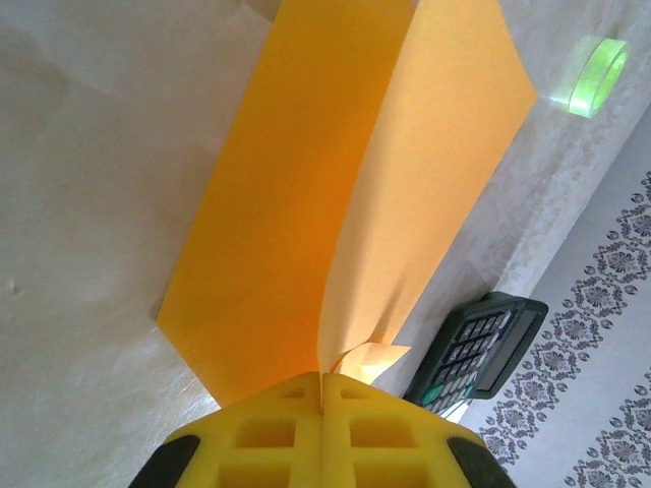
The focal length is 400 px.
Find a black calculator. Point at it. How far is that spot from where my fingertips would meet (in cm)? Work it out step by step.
Where the fingertips would meet: pixel (322, 393), depth ≈ 9.4 cm
Black calculator: pixel (484, 336), depth ≈ 32.7 cm
Forward = object depth − fingertip depth = 32.7 − 9.4 = 23.3 cm
Right of the fingertips ≈ 13.5 cm
Down from the fingertips ≈ 3.8 cm
Distance = √(forward² + right² + down²) = √(23.3² + 13.5² + 3.8²) = 27.2 cm
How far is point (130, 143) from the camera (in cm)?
7.3
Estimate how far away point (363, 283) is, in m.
0.112
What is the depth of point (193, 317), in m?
0.097
